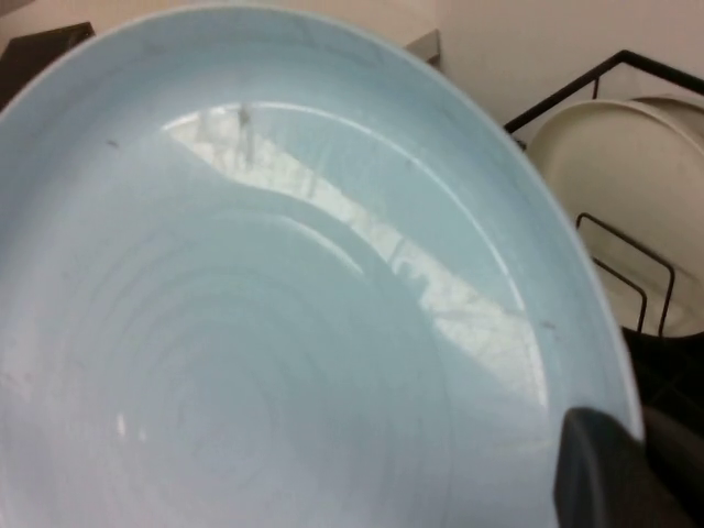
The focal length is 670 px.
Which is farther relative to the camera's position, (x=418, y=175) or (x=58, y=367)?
(x=58, y=367)

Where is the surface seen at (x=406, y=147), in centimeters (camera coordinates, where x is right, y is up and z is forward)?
(1.2, 2.8, 14.5)

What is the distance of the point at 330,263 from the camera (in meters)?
0.152

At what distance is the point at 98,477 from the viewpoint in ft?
0.543

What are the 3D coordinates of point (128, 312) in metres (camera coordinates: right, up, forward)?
(-0.055, -0.008, 0.167)

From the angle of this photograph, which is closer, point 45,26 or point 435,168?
point 435,168

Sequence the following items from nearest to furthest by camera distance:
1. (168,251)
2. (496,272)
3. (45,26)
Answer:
(496,272) < (168,251) < (45,26)

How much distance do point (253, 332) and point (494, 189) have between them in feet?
0.211

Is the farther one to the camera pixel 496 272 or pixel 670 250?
pixel 670 250

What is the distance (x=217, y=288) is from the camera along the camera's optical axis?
0.160 meters

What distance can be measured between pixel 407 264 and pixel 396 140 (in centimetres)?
2.7

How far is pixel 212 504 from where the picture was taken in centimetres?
15.8

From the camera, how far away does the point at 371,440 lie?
148 mm

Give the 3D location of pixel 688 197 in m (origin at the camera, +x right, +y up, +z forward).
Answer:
(0.240, 0.058, 0.478)

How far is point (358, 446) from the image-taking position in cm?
14.9

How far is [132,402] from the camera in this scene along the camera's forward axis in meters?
0.167

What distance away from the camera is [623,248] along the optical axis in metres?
0.556

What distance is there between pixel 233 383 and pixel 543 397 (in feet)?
0.232

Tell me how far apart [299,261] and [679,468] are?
8.8cm

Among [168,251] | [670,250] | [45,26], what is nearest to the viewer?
[168,251]

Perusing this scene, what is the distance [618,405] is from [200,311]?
0.312 feet

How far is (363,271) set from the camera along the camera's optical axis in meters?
0.149

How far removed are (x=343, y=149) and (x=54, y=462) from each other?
106 mm
